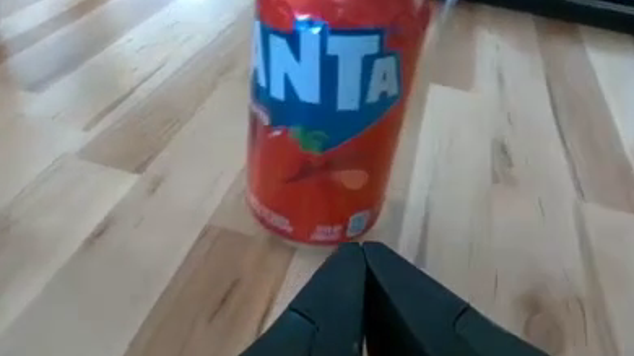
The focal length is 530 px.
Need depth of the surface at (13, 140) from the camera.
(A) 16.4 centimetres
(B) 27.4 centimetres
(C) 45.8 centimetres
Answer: B
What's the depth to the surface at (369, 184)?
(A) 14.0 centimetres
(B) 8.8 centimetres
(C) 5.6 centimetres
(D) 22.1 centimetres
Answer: D
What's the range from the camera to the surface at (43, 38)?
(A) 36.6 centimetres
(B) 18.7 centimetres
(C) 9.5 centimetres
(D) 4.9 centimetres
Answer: A
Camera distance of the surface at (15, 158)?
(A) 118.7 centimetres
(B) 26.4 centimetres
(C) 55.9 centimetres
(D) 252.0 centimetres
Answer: B
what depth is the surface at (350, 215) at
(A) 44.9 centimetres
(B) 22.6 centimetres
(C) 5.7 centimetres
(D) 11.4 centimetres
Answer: B
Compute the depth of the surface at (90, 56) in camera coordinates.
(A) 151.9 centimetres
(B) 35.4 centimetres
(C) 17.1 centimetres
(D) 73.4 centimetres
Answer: B
